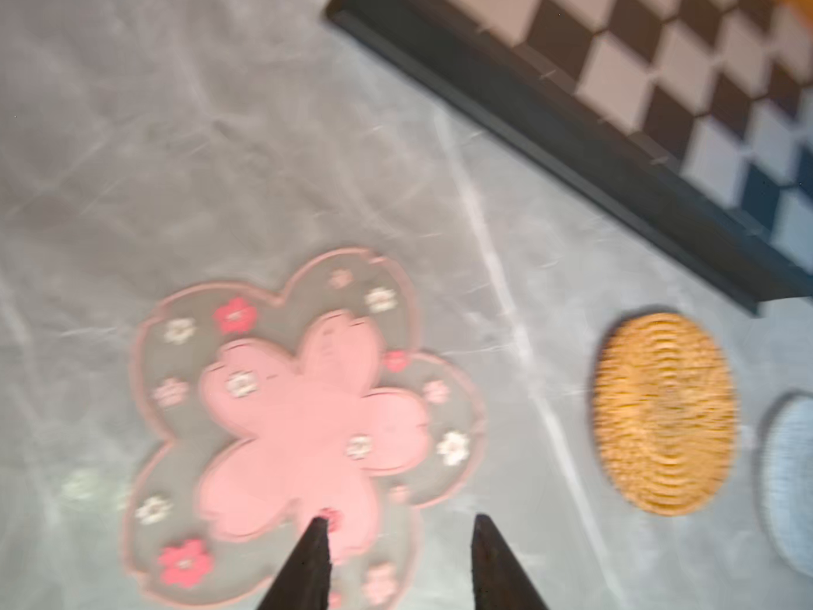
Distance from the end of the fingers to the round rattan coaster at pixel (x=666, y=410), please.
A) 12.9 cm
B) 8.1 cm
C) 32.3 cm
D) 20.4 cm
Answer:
D
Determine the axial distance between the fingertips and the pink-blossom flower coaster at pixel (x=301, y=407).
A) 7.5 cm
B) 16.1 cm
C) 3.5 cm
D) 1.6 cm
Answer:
A
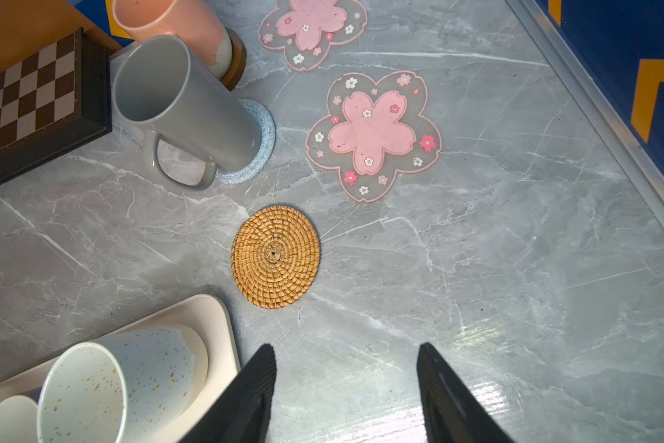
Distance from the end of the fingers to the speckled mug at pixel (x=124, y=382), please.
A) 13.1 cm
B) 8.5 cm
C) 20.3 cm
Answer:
C
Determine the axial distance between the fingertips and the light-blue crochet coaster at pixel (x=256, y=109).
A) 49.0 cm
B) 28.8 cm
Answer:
B
